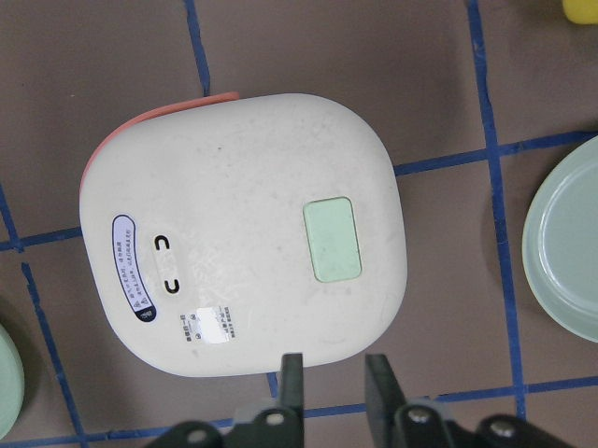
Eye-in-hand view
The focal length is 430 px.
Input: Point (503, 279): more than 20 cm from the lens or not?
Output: Yes
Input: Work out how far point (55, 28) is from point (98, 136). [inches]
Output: 4.2 in
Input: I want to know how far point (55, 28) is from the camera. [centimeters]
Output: 40.7 cm
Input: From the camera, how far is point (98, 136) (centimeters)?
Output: 42.4 cm
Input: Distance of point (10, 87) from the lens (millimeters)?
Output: 423 mm
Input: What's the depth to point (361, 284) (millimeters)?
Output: 235 mm
